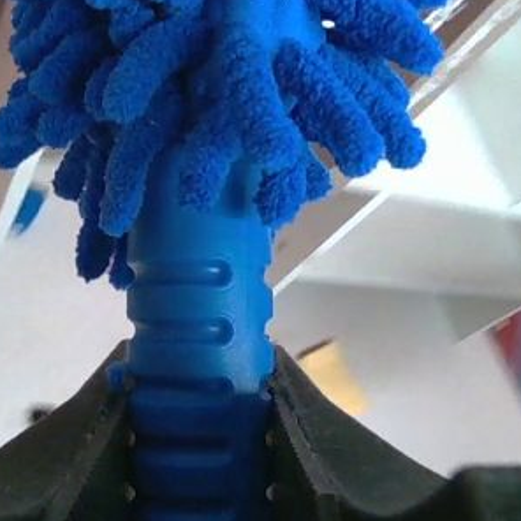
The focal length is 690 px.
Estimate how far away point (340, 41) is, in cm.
10.9
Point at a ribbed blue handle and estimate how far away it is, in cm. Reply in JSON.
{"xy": [201, 354], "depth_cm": 10.8}
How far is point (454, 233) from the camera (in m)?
0.713
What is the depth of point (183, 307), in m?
0.109
